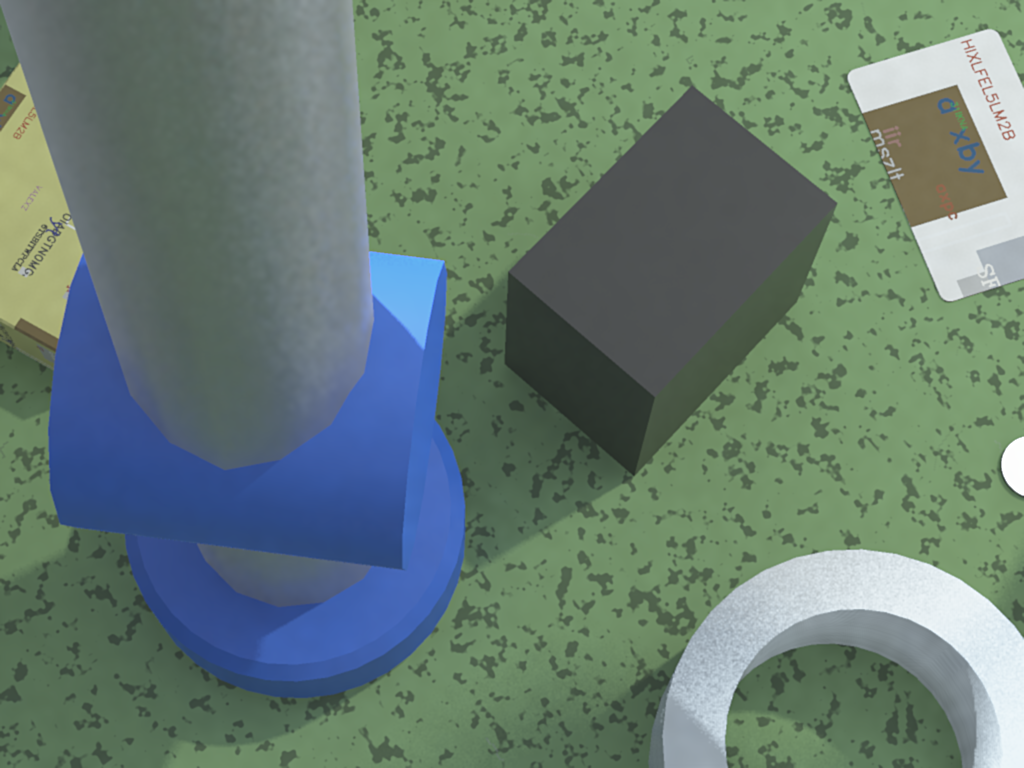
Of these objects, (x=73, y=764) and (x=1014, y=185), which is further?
(x=1014, y=185)

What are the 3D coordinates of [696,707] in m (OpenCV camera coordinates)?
(0.051, 0.089, 0.566)

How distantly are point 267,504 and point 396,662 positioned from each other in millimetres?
152

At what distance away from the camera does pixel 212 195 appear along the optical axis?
13.94 inches

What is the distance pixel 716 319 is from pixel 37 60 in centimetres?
27.6

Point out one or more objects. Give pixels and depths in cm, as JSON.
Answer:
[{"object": "block", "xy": [662, 278], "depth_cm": 57.4}]

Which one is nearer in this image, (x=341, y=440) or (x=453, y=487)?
(x=341, y=440)

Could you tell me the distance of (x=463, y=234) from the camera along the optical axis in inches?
26.05

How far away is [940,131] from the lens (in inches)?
26.59

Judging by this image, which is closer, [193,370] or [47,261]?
[193,370]

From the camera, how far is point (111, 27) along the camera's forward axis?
12.10 inches

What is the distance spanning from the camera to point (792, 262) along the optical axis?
23.30 inches

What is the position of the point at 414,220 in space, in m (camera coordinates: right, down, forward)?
(-0.031, -0.052, 0.663)

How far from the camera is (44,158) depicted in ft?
2.091

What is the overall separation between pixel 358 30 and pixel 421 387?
24.6 cm

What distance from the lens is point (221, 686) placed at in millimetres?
614

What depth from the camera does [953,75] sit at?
2.238 ft

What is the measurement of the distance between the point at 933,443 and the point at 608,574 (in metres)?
0.110
